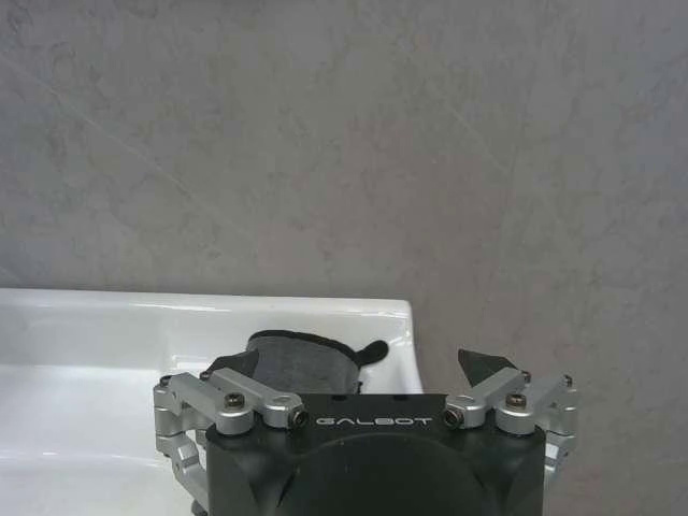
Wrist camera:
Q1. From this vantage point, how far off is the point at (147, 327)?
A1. 14.6 inches

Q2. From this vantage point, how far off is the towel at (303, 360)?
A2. 12.7 inches

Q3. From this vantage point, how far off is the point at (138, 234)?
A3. 14.6 inches

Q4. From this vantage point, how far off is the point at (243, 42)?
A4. 12.2 inches

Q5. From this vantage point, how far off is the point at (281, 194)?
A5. 14.2 inches

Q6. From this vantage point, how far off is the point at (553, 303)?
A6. 16.7 inches

